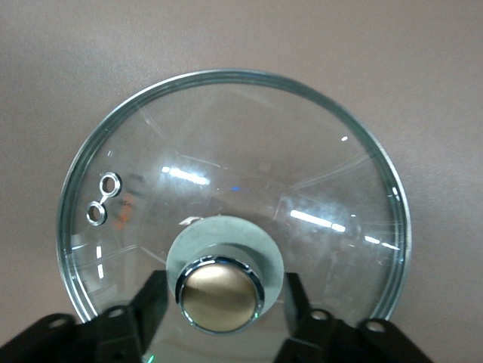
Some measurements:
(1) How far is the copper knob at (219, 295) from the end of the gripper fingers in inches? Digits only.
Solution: 1.2
